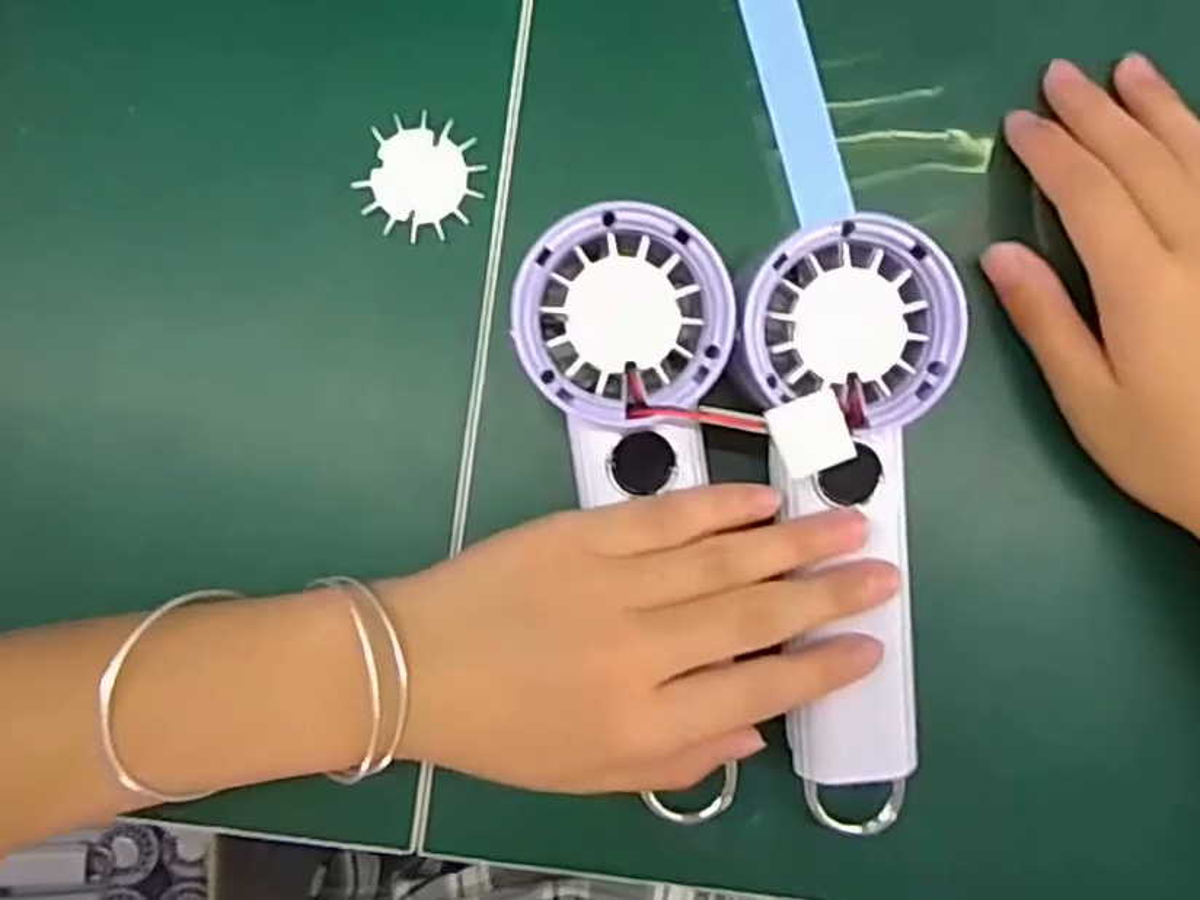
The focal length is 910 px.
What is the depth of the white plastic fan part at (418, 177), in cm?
31.3
